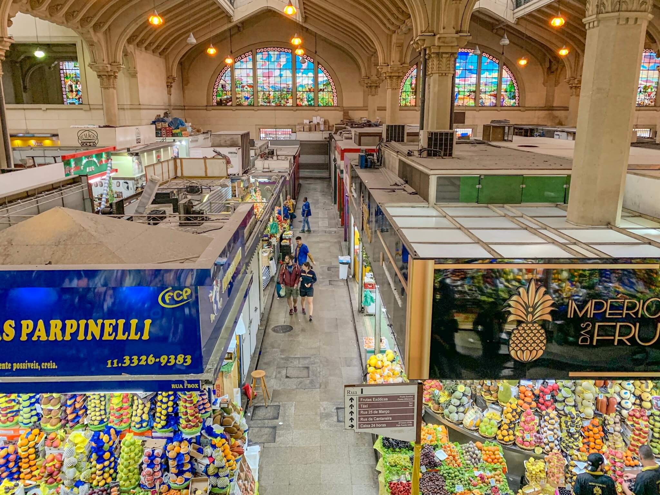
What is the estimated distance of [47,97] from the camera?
81.4 feet

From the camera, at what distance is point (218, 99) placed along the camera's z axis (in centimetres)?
3259

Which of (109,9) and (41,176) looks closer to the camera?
(41,176)

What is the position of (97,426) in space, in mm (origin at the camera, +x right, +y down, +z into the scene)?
(-2154, 1664, 4758)

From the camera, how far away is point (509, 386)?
19.9 ft

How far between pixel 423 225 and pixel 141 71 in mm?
22539

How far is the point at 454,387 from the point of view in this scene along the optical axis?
625 cm

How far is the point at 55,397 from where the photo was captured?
4.85 meters

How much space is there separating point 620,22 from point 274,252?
31.0 feet

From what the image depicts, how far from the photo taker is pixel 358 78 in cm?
3247

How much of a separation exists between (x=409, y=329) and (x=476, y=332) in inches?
23.7

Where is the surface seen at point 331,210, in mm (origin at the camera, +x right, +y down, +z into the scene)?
(77, -1619, 22312)

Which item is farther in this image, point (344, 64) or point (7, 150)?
point (344, 64)

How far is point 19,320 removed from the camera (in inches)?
158

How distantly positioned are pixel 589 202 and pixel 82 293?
537 cm

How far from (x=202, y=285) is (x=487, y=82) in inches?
1236

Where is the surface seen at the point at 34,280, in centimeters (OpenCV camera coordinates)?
(-224, 25, 389)

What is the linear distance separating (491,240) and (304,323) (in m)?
5.66

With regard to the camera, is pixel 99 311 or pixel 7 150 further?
pixel 7 150

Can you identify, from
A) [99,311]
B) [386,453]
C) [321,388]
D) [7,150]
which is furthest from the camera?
[7,150]

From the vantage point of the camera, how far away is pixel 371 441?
21.4 ft

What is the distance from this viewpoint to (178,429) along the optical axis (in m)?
4.66

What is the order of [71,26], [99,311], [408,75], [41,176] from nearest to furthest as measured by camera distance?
1. [99,311]
2. [41,176]
3. [71,26]
4. [408,75]
